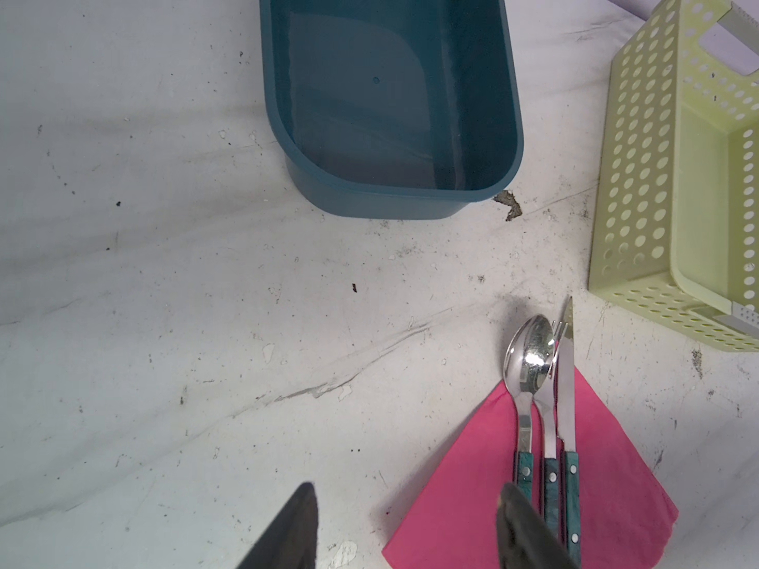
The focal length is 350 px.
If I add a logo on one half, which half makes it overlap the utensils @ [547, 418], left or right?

Right

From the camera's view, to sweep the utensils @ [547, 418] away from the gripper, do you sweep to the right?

Yes

